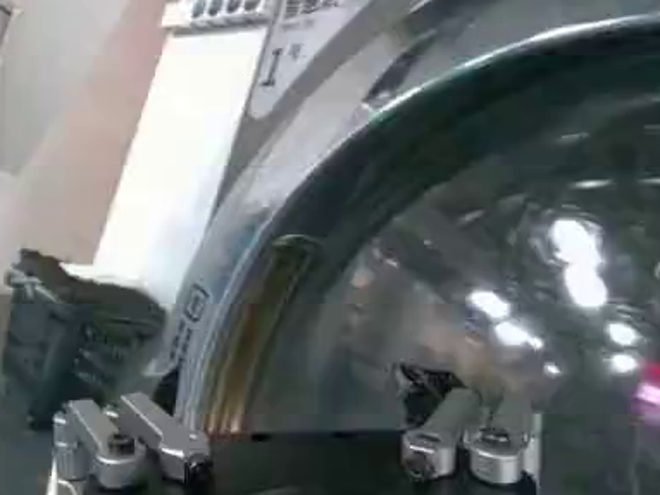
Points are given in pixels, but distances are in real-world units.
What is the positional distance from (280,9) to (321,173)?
0.194 metres

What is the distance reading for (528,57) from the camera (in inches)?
9.96

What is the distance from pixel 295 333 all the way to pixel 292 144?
0.401 feet

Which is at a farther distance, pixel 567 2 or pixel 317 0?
pixel 317 0

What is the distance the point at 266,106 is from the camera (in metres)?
0.417

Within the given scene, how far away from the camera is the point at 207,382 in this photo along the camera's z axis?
349 millimetres

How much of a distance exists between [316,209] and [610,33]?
16.2 centimetres

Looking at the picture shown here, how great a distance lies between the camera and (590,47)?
0.789 feet

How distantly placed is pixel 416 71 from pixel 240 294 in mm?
159

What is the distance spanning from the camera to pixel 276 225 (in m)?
0.323

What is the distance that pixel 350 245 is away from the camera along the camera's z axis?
34.6 cm

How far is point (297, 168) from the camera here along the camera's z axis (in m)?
0.315

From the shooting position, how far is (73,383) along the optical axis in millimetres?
1669

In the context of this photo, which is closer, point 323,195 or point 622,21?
point 622,21

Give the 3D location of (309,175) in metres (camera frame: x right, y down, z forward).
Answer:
(-0.012, -0.040, 0.309)

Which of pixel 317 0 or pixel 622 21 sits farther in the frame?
pixel 317 0

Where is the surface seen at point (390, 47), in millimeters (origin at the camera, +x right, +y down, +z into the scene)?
(31, -105, 301)

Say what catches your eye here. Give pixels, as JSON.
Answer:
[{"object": "door", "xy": [535, 264]}]
